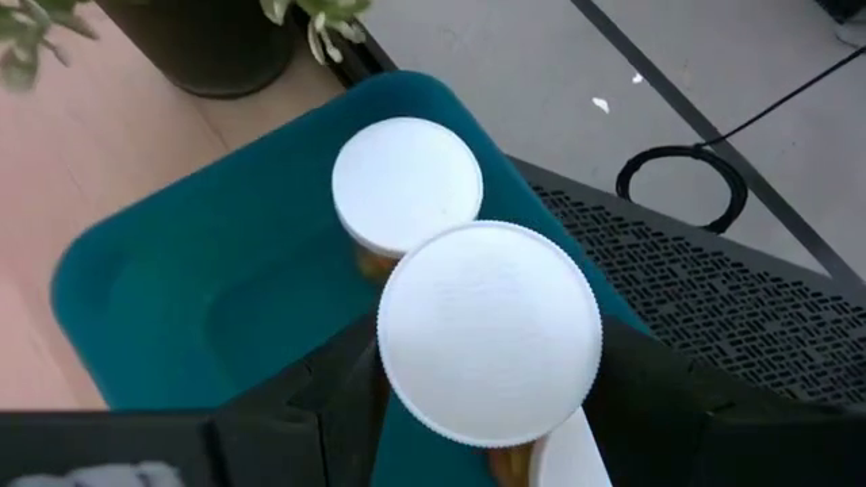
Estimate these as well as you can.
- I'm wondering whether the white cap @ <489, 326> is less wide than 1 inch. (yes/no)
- No
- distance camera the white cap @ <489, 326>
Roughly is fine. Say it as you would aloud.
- Three inches
